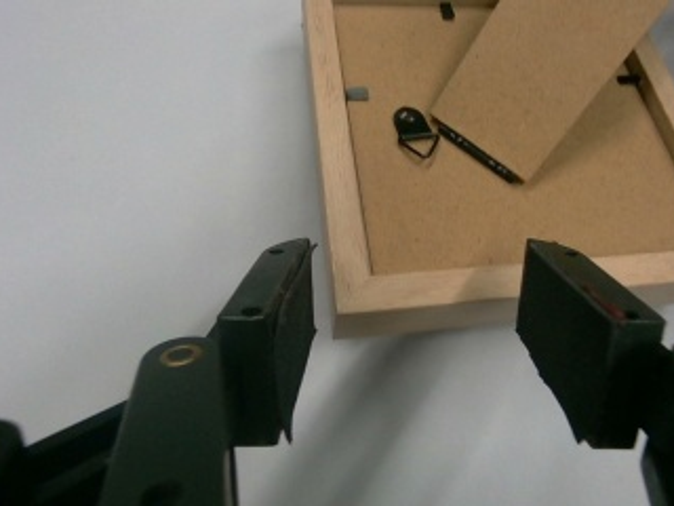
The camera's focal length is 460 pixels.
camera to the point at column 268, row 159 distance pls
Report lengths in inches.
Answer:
6 inches
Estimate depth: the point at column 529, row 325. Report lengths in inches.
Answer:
3 inches
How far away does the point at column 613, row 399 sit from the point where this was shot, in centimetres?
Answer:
6 centimetres
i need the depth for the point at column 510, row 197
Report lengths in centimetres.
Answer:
13 centimetres
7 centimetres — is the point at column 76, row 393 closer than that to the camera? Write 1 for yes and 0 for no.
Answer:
0
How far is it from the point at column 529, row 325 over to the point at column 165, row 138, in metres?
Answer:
0.13 metres
